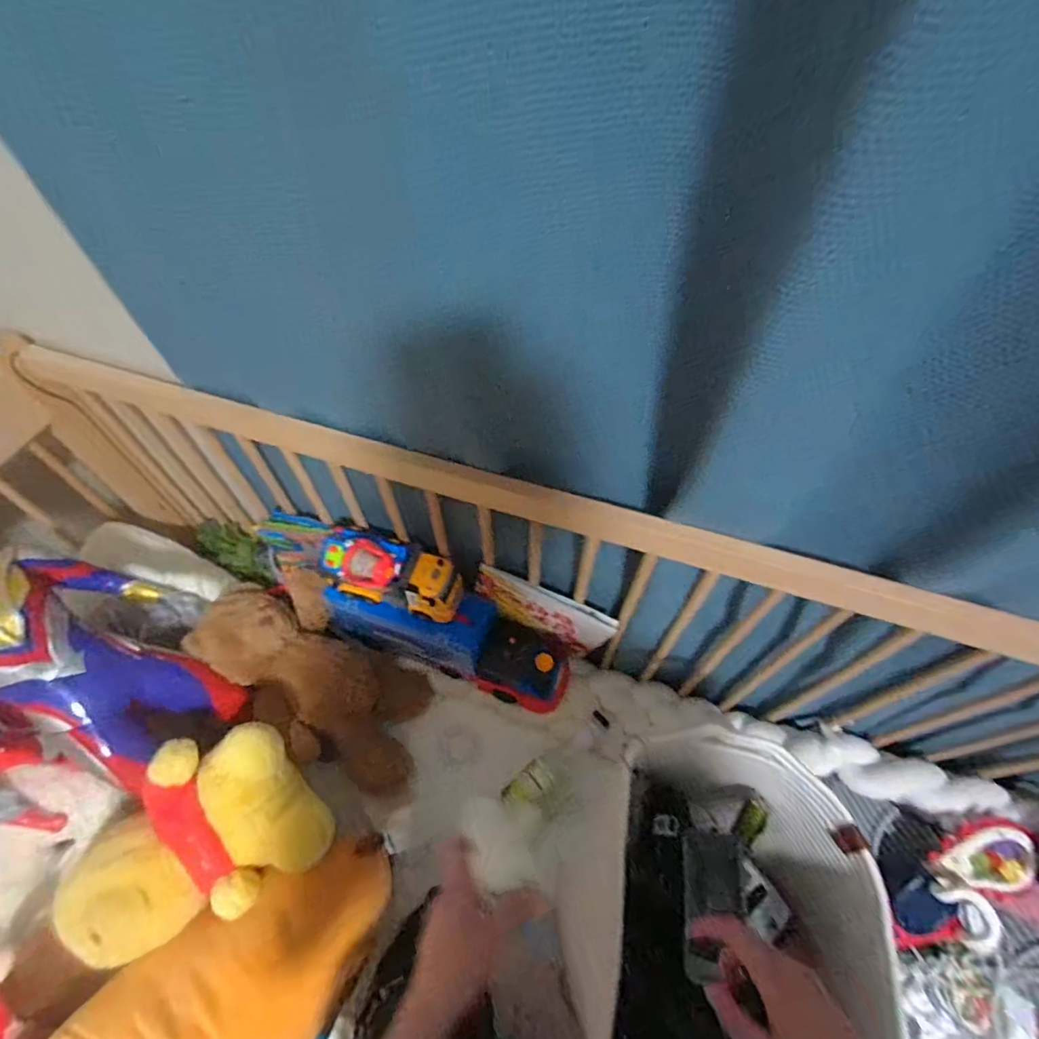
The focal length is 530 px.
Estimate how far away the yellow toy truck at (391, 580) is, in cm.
77.7
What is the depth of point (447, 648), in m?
0.805
